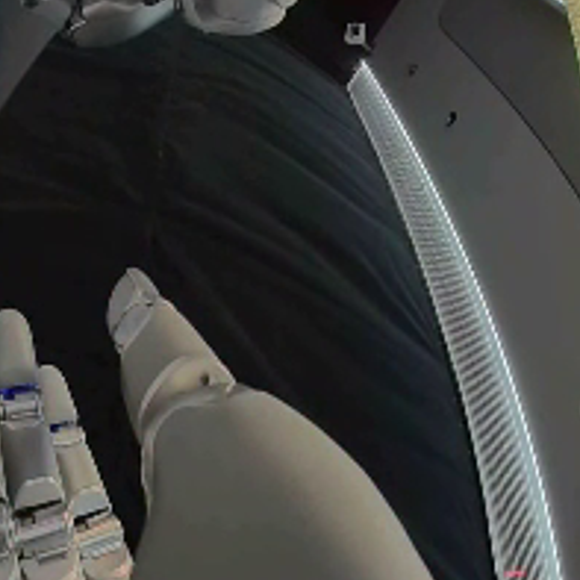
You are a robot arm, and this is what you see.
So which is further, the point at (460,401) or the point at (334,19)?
I'd go with the point at (334,19).
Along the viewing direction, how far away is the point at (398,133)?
Maybe 8.4 feet.
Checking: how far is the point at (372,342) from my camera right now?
Depth: 4.4 feet.
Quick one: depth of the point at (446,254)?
The depth is 6.3 feet.
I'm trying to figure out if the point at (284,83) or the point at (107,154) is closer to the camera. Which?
Should be the point at (107,154).
